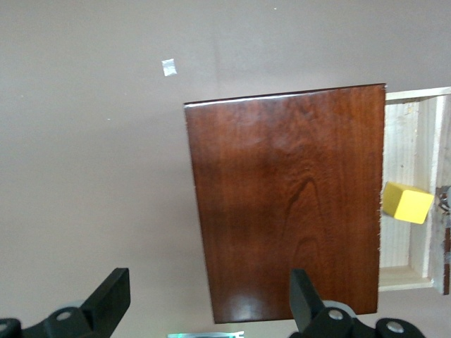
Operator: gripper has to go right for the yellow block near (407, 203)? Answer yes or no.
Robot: Yes
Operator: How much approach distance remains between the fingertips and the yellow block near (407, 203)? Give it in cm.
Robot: About 25.0 centimeters.
